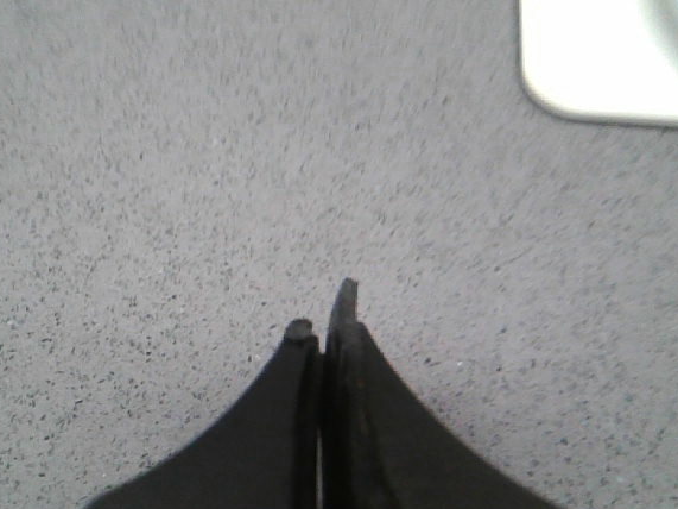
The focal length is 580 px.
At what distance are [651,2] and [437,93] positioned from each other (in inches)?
6.47

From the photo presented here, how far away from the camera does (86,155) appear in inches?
13.47

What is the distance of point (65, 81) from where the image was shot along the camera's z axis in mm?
369

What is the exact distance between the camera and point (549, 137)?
1.116 ft

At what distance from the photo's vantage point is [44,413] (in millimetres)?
274

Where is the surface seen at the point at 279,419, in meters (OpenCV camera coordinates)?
(-0.008, 0.023, 0.082)

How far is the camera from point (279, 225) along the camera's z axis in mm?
318

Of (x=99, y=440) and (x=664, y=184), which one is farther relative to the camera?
(x=664, y=184)

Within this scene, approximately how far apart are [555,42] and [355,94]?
0.440ft

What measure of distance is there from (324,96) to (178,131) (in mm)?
92

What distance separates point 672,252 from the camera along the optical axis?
12.00 inches

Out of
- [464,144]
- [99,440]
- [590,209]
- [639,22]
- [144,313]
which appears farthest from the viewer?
[639,22]

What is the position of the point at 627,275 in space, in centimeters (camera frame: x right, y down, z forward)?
(14.6, 1.0, 29.9)

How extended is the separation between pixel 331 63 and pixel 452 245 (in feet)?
0.489

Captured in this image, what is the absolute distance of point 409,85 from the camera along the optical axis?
0.363 metres

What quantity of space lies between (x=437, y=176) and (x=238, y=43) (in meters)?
0.164

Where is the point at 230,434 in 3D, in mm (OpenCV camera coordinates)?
(-14, 24, 78)

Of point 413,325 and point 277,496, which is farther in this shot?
point 413,325

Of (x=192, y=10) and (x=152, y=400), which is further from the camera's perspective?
(x=192, y=10)

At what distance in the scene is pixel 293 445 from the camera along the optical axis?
74 millimetres

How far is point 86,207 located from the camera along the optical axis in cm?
32.5

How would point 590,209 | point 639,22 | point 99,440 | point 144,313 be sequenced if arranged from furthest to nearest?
point 639,22
point 590,209
point 144,313
point 99,440

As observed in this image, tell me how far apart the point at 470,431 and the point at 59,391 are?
0.191 meters
